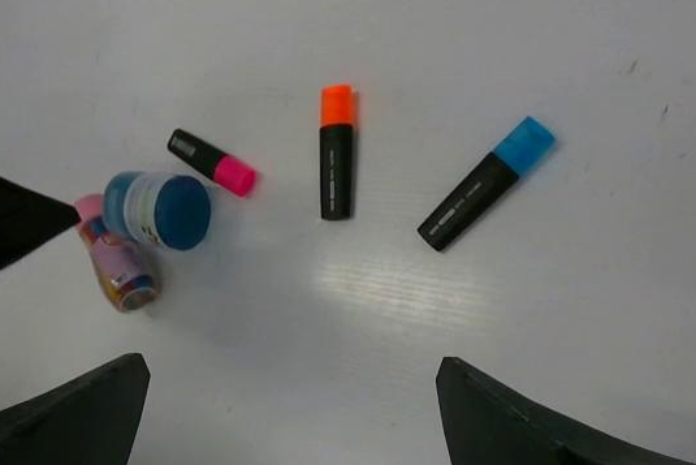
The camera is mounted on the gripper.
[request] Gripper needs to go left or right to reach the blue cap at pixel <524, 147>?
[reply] right
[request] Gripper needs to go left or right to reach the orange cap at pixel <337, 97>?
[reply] right
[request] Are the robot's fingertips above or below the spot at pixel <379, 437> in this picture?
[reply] above
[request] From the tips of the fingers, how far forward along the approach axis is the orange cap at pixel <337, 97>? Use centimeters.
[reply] 30
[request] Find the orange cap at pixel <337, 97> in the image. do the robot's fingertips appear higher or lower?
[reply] lower
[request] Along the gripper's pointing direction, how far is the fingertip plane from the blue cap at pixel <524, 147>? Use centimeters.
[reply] 21
